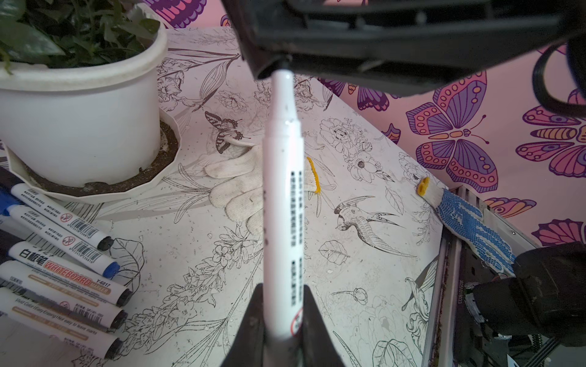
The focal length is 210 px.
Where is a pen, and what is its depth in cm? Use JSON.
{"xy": [283, 158], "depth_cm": 6.0}
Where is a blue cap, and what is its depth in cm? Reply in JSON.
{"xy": [113, 268], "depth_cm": 19.4}
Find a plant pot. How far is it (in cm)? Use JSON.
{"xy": [80, 116], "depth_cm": 16.1}
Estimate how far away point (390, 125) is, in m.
0.568
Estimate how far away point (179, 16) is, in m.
0.475
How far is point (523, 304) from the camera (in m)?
0.262
